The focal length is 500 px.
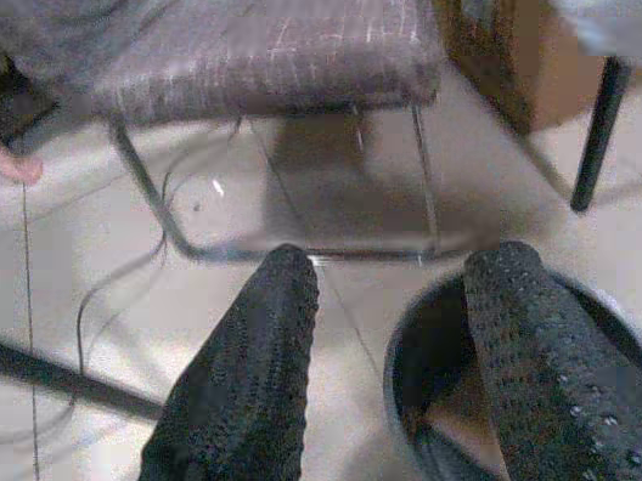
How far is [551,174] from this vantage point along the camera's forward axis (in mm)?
821

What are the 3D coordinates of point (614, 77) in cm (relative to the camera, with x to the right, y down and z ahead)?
(34.8, -19.4, 56.3)

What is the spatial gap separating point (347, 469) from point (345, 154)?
544 mm

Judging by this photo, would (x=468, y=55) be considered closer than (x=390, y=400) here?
No

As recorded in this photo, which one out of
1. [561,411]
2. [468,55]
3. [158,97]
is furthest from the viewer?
[468,55]

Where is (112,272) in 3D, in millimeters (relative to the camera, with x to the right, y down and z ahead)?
(-383, 59, 937)

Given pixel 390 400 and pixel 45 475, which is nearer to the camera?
pixel 390 400

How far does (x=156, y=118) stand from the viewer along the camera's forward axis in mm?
586

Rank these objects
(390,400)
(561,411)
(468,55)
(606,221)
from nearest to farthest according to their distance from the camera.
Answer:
(561,411)
(390,400)
(606,221)
(468,55)

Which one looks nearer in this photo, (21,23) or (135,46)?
(21,23)

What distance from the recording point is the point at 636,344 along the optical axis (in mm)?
436

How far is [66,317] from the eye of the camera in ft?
2.990

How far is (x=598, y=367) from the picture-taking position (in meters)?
0.060

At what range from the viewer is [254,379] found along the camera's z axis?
6.5 cm

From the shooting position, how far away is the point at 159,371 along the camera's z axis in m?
0.819

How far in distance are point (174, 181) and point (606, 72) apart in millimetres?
782

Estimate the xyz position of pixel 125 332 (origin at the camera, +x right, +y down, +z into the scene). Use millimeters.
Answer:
(-332, 156, 868)

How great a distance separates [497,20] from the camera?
77.4 cm

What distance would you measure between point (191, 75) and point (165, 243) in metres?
0.462

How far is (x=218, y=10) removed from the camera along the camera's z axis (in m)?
0.590

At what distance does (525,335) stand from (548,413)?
0.037ft

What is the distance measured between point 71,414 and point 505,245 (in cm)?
89.2

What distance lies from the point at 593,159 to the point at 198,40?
0.548m
